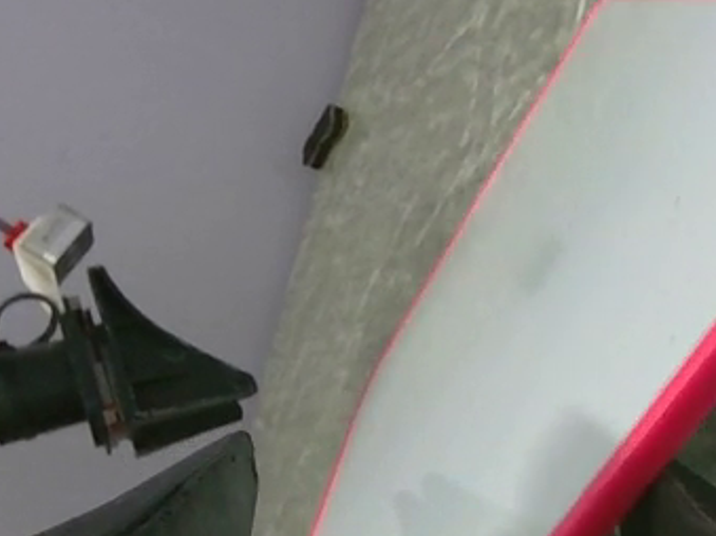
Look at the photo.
| the surface at (20, 429)–the surface at (39, 140) distance (centimetres) | 42.8 |
| the surface at (155, 442)–the surface at (53, 340) distance (centimetres) | 10.1 |
| the surface at (271, 205)–the surface at (66, 492) distance (centimetres) | 37.0 |
